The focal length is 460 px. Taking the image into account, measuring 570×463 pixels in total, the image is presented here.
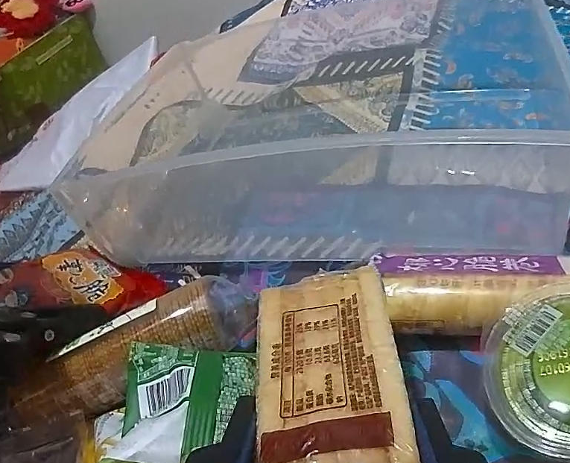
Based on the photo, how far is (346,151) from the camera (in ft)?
0.532

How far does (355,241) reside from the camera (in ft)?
0.657

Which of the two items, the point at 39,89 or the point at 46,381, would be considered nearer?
the point at 46,381

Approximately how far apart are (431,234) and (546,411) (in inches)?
3.58

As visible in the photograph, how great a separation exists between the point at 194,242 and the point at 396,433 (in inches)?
6.60

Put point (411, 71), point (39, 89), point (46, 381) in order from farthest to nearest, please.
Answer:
point (39, 89), point (411, 71), point (46, 381)

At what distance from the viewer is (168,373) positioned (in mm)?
150

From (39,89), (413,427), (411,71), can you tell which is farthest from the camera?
(39,89)

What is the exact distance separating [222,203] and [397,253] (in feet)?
0.264

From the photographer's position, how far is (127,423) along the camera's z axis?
14.2cm

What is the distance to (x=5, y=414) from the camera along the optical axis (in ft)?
0.568

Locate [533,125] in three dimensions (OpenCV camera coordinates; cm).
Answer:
(14.4, -6.8, 24.0)

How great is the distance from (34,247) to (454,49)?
1.272ft

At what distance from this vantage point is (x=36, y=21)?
1.355 meters

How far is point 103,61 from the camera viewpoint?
163.8cm

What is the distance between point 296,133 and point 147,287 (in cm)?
14.6

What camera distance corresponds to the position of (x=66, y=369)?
0.178 meters

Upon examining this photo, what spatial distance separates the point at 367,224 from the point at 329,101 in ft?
0.559

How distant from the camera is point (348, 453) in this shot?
93 millimetres

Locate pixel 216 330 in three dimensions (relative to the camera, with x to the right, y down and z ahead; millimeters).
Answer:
(-28, 40, 184)

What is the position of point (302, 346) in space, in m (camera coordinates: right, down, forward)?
(0.004, 0.031, 0.123)

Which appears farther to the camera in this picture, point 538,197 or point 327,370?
point 538,197

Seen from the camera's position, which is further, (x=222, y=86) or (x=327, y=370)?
(x=222, y=86)
